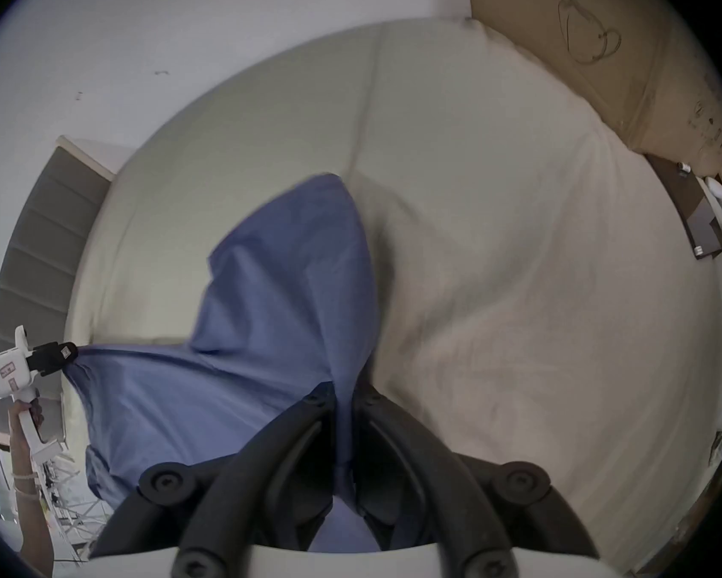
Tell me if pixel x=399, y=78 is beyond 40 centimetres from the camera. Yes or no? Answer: no
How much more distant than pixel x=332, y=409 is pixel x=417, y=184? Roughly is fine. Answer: 11 centimetres
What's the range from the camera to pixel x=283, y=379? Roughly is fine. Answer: 18 centimetres
